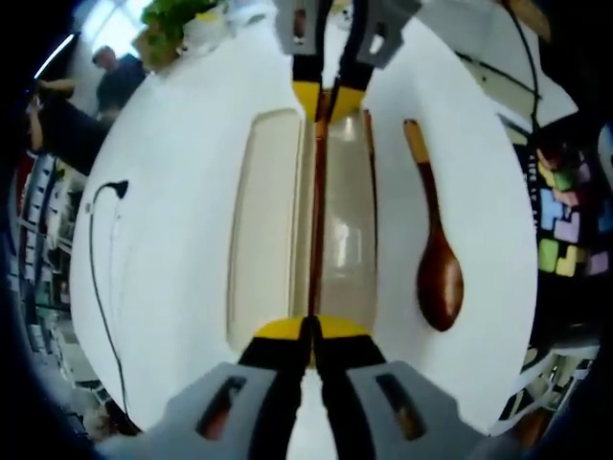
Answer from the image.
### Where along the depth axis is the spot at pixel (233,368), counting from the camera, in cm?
I'd estimate 5.4 centimeters.

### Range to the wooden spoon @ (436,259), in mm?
I'd estimate 124 millimeters.

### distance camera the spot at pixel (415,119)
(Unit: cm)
That's 16.8 centimeters.

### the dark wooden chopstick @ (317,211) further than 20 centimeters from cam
no

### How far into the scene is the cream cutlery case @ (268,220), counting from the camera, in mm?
I'd estimate 167 millimeters.

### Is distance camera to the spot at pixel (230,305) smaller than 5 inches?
no

